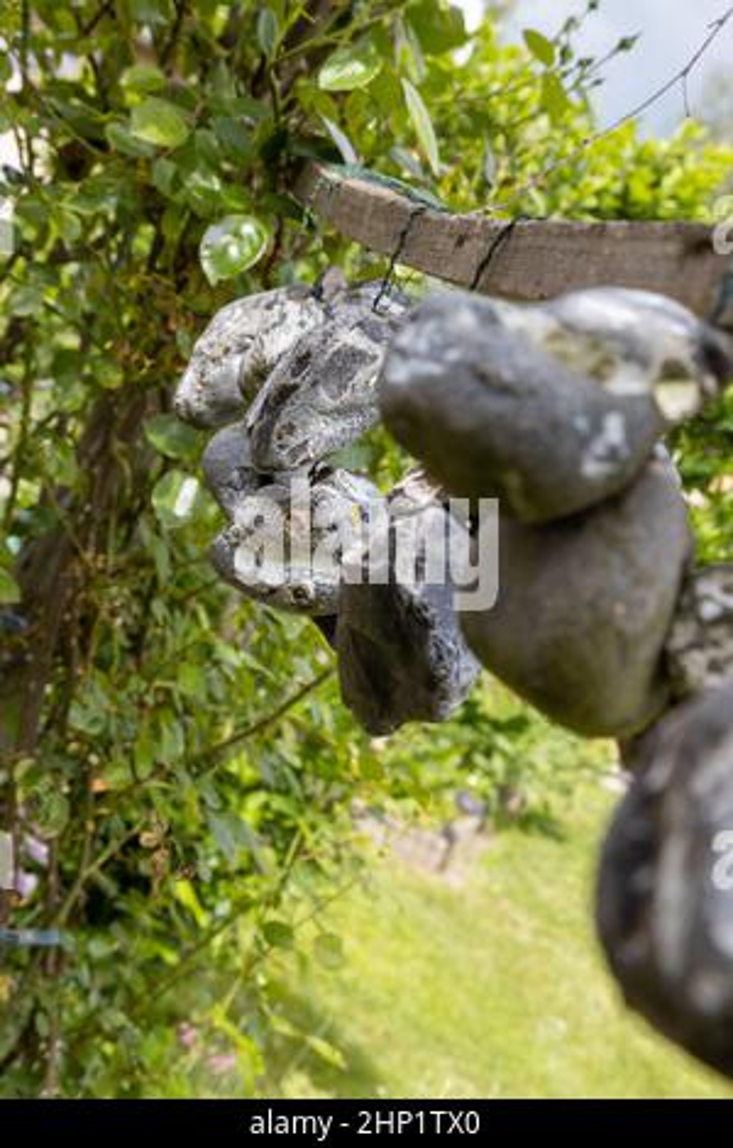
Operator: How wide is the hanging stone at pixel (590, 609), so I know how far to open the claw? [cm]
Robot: 8.6 cm
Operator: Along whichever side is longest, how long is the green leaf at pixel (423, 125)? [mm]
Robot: 49 mm
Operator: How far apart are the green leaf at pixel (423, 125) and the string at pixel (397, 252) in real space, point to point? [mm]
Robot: 210 mm
